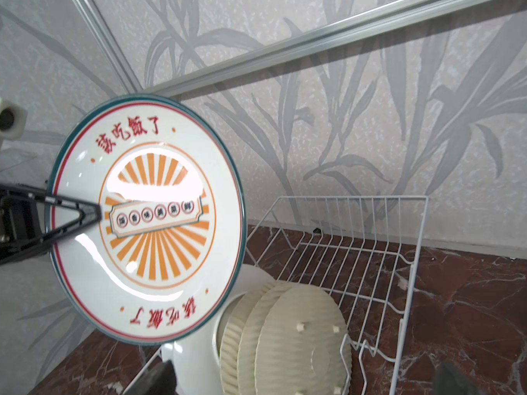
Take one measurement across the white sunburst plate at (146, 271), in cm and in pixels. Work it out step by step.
True size ≈ 19.9 cm
Edges: (141, 95), (153, 343)
Size in the image = √((153 − 141)² + (343 − 95)²) = 248 px
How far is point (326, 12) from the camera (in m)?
0.423
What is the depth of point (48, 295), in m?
0.634
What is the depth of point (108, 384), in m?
0.518
